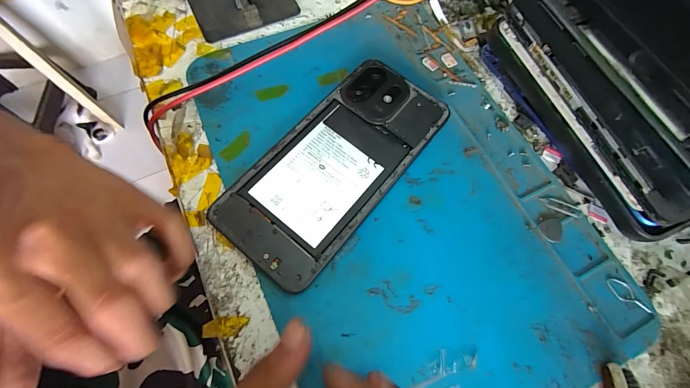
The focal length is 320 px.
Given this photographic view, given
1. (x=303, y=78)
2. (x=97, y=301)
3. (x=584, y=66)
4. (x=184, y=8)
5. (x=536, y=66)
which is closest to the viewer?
(x=97, y=301)

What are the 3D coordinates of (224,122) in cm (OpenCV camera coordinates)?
(-8.3, -5.0, 22.1)

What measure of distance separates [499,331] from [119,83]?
1755 millimetres

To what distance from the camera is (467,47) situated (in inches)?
10.04

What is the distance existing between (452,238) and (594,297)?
0.09 m

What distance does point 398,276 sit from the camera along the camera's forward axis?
18.7 cm

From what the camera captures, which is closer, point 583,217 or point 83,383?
point 583,217

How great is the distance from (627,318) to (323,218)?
7.21 inches

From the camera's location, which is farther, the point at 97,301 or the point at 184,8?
the point at 184,8

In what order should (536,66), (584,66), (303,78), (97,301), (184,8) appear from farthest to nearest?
1. (184,8)
2. (303,78)
3. (536,66)
4. (584,66)
5. (97,301)

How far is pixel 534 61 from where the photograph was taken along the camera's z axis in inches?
7.99

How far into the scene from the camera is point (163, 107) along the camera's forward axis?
218 millimetres

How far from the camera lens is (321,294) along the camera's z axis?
181mm

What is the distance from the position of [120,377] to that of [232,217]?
209mm

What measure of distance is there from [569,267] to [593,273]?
1.4 centimetres

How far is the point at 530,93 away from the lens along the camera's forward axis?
23.5 cm

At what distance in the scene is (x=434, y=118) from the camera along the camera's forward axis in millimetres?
220

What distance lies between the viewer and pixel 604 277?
19.0 cm

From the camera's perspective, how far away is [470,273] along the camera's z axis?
0.19 meters

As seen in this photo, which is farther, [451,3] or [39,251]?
[451,3]

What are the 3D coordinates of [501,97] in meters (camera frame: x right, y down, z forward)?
(0.117, -0.072, 0.240)

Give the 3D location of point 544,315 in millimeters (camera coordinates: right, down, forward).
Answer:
(113, 69, 181)

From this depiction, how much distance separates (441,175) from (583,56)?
98mm
